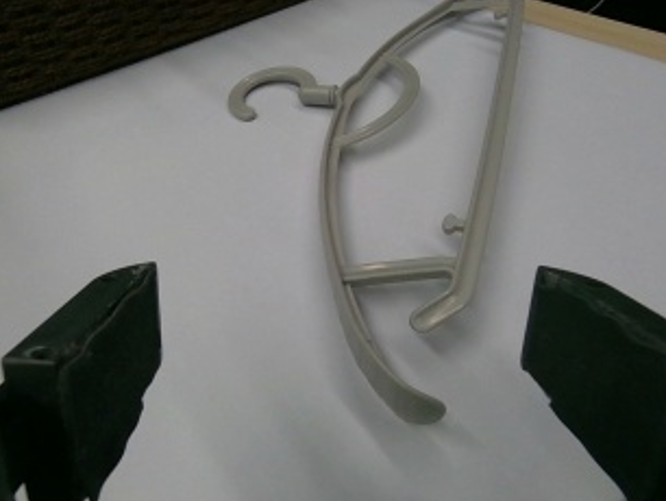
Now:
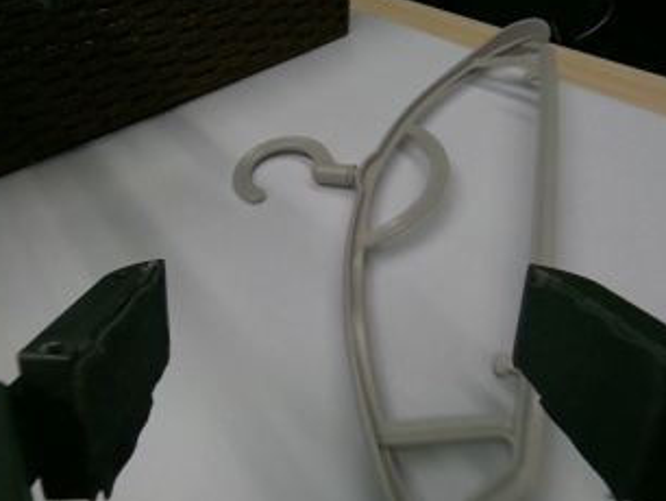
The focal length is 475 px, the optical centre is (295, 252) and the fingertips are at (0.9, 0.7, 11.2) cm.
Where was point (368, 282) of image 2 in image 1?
[343, 176]
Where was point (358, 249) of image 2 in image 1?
[334, 149]
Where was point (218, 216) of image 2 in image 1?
[213, 133]
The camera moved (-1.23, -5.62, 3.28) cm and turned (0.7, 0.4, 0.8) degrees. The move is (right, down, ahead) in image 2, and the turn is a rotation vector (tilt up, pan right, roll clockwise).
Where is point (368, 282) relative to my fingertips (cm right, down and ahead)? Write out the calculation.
Match in image 1: (343, 176)
Lens distortion: small
Corrected for the turn = (343, 176) rotated by (-0.7, -0.4, -0.8) degrees = (339, 181)
Shift in y = 181 - 282 = -101 px
Pixels from centre = 181 - 252 = -71 px
Depth = (focal length * move down - pixels from centre * move ahead) / shift = (475 * (-5.62) - (-71) * 3.28) / (-101) = (-2669.5 - (-232.88)) / (-101) = -2436.62 / (-101) = 24.1 cm
Right of the camera = (x - centre x) * depth / focal length = (368 - 295) * 24.1 / 475 = 3.7 cm
Down from the camera = (y - centre y) * depth / focal length = (282 - 252) * 24.1 / 475 = 1.5 cm
Offset = (right, down, depth) - fingertips = (3.7, 1.5, 24.1) - (0.9, 0.7, 11.2) = (2.8, 0.8, 12.9) cm
Between the fingers? no
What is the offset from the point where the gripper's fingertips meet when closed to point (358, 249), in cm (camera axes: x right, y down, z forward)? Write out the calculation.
Match in image 1: (334, 149)
Lens distortion: small
Corrected for the turn = (334, 149) rotated by (-0.7, -0.4, -0.8) degrees = (329, 155)
Shift in y = 155 - 249 = -94 px
Pixels from centre = 155 - 252 = -97 px
Depth = (focal length * move down - pixels from centre * move ahead) / shift = (475 * (-5.62) - (-97) * 3.28) / (-94) = (-2669.5 - (-318.16)) / (-94) = -2351.34 / (-94) = 25.0 cm
Right of the camera = (x - centre x) * depth / focal length = (358 - 295) * 25.0 / 475 = 3.3 cm
Down from the camera = (y - centre y) * depth / focal length = (249 - 252) * 25.0 / 475 = -0.2 cm
Offset = (right, down, depth) - fingertips = (3.3, -0.2, 25.0) - (0.9, 0.7, 11.2) = (2.4, -0.9, 13.8) cm
Between the fingers? no
